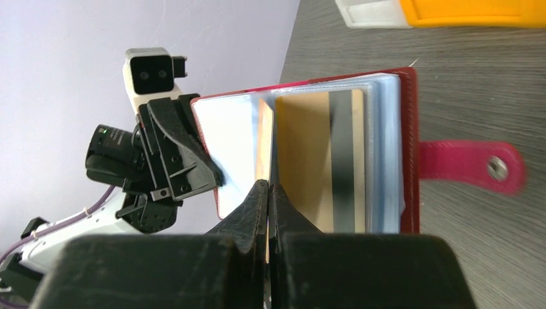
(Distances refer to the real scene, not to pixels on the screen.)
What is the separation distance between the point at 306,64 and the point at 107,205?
426mm

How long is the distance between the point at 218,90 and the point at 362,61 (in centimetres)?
44.8

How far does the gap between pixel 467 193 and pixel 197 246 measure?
0.809 feet

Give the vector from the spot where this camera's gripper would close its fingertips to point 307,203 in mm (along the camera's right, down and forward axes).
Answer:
(21, 9, 1)

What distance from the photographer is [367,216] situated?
140mm

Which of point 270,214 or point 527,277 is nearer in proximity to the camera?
point 270,214

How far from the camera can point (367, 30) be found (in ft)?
1.241

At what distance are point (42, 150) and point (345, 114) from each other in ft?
2.635

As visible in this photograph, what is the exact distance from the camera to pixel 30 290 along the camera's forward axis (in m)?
0.391

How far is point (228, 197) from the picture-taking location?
0.692 feet

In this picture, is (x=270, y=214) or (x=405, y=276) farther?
(x=270, y=214)

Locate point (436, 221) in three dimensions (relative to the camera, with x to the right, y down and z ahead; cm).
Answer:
(14.1, 5.7, 23.9)

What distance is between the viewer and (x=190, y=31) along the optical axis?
26.39 inches

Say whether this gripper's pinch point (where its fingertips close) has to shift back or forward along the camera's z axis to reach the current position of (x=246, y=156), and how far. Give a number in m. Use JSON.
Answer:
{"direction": "forward", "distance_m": 0.036}

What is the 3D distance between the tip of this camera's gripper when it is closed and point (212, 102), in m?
0.081

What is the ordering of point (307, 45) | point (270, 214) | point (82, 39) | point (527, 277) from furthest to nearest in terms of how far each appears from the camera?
point (82, 39), point (307, 45), point (527, 277), point (270, 214)

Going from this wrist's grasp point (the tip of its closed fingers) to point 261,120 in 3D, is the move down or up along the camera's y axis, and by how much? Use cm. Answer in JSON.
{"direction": "up", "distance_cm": 3.7}

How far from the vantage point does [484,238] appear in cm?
20.2

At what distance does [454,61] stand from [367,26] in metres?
0.117

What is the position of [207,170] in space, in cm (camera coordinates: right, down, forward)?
(-5.2, 1.2, 21.7)

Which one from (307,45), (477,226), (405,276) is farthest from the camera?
(307,45)

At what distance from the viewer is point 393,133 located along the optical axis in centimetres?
13.1

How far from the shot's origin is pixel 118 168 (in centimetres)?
32.5

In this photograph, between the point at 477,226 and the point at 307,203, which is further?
the point at 477,226

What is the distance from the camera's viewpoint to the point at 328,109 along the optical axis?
0.450ft

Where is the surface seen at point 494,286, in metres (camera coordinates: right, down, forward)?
(0.153, 0.091, 0.191)

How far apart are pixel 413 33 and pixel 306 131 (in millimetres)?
235
